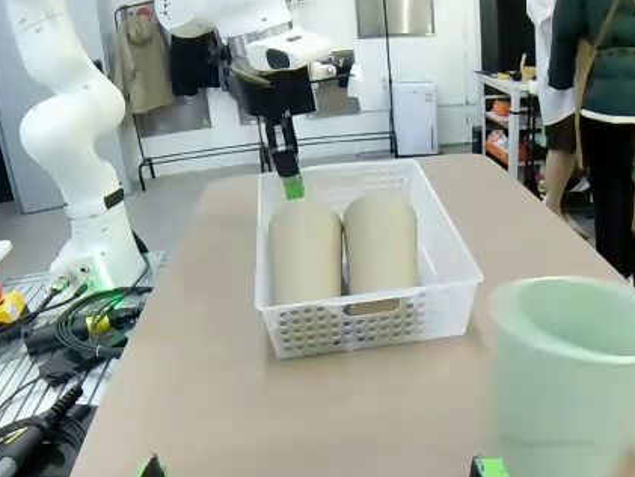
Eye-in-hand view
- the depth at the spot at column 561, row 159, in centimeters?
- 231.2 cm
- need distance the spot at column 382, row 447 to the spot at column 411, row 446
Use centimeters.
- 2.3 cm
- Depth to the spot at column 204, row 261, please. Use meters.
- 0.753 m
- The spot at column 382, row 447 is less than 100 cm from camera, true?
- yes
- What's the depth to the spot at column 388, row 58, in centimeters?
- 379.2 cm
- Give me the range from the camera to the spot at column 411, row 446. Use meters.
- 0.399 m
